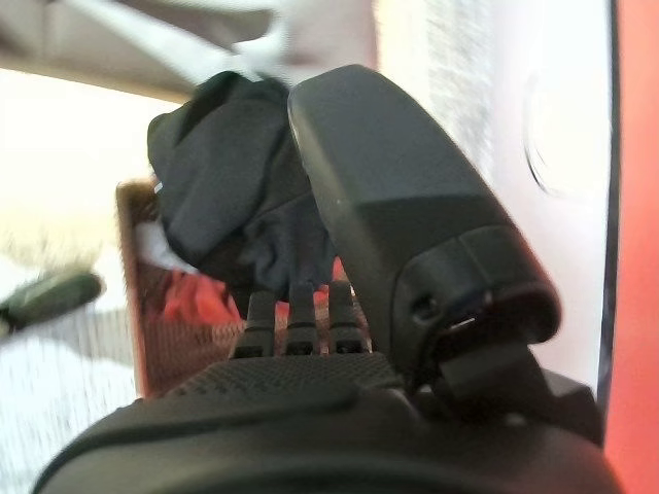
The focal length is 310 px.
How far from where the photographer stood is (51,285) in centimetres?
48.5

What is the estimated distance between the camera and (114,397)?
0.525 meters

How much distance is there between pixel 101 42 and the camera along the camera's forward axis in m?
0.365

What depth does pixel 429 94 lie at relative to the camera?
875 mm

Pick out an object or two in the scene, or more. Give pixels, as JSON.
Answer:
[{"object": "black garment", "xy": [227, 175]}]

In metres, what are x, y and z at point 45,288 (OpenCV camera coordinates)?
(-0.430, 0.073, 0.480)

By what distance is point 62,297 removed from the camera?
49.0 centimetres

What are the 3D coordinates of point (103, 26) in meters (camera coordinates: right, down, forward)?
(-0.243, -0.240, 0.341)

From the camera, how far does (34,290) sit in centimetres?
47.5

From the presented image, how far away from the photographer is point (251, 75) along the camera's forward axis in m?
0.371

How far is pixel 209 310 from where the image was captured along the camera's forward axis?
45.2 centimetres
